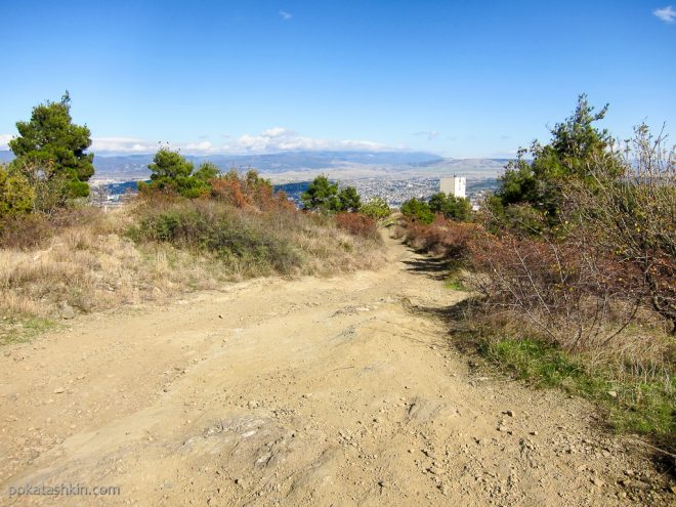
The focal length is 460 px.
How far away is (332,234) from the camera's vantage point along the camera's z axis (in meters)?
17.7

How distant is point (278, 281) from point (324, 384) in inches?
279

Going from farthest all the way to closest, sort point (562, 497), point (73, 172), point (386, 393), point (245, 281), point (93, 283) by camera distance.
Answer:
point (73, 172)
point (245, 281)
point (93, 283)
point (386, 393)
point (562, 497)

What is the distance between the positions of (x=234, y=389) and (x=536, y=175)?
43.4ft

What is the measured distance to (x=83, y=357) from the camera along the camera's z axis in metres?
6.05

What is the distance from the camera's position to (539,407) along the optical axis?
4.17m

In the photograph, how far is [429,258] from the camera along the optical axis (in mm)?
21656

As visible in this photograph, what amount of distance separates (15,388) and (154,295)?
3981 millimetres

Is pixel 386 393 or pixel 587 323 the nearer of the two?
pixel 386 393

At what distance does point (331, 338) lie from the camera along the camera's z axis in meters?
6.54

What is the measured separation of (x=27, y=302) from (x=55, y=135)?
1234cm

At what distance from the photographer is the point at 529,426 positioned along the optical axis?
3.84m

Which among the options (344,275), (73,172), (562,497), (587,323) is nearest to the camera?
(562,497)

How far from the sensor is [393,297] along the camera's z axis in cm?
1020

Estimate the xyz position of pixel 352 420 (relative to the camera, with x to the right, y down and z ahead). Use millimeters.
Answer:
(133, 1495, 4098)

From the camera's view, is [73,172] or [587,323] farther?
[73,172]

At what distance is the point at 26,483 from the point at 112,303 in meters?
5.24

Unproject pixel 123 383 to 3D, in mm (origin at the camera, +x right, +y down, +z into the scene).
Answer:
(-2536, 1537, 5406)

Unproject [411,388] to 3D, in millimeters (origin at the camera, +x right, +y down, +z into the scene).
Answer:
(747, 1378, 4664)

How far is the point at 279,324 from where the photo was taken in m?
7.79

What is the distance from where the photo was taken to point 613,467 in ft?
10.5

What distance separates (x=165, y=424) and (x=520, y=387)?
3.47 metres

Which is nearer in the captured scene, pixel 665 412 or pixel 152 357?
pixel 665 412
